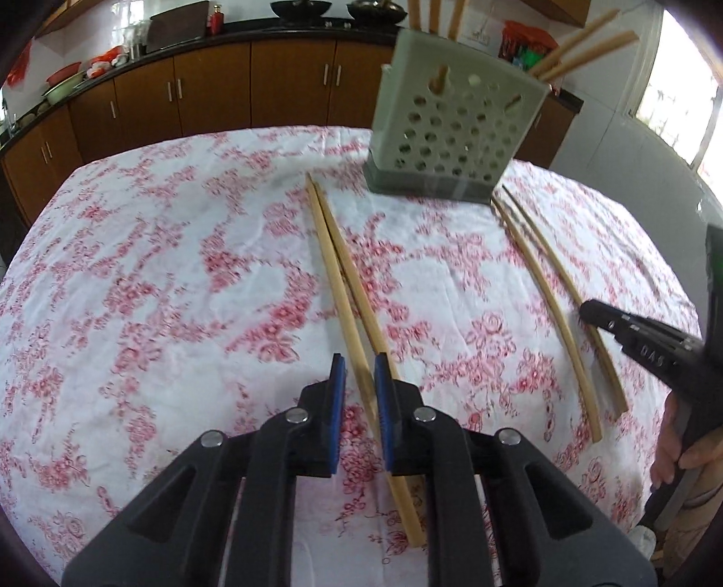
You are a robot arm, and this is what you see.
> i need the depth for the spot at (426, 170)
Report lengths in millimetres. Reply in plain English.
Somewhere near 214 mm.
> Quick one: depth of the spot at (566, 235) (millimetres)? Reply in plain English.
It's about 260 mm away.
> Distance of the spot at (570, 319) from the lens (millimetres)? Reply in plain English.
It's about 178 mm away.
